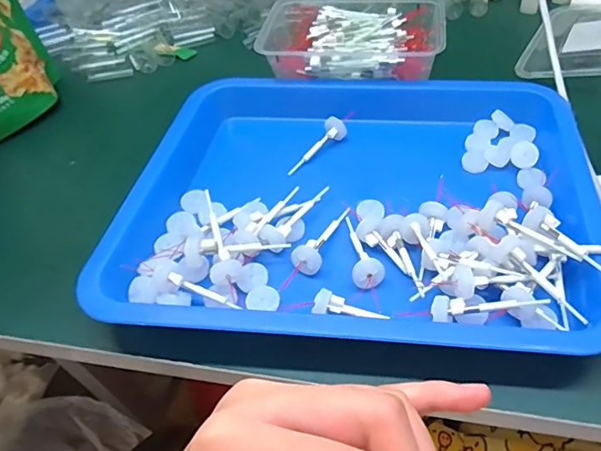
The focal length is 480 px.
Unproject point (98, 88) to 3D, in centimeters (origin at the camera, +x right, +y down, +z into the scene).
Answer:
(-21.1, -14.6, 55.1)

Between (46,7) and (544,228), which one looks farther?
(46,7)

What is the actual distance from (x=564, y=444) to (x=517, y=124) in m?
0.300

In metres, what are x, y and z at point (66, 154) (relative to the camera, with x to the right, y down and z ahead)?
(-0.208, -0.065, 0.472)

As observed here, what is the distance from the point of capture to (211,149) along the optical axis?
44.2 centimetres

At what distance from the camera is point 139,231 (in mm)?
359

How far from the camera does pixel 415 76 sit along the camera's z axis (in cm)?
43.3

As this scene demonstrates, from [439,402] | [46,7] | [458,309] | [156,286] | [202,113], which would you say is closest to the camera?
[439,402]

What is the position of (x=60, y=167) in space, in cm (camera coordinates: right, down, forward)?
(-20.8, -5.1, 46.0)

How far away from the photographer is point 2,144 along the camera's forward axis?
1.632ft

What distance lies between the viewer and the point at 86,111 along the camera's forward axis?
1.713 ft

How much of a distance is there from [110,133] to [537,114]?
1.301 feet

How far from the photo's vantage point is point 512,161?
1.203ft

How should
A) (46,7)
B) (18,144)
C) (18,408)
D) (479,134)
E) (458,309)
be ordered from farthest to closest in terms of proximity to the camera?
(18,408) > (46,7) > (18,144) > (479,134) > (458,309)

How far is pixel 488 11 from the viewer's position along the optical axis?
557 mm

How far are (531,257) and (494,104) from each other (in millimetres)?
171

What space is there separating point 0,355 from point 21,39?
0.555 m

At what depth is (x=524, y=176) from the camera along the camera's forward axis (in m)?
0.355

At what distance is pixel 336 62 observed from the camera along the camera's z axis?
0.440 meters

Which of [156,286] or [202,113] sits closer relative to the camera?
[156,286]

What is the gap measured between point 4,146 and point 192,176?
20.6 centimetres

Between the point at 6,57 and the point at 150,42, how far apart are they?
0.165 meters

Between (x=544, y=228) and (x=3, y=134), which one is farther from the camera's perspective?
(x=3, y=134)
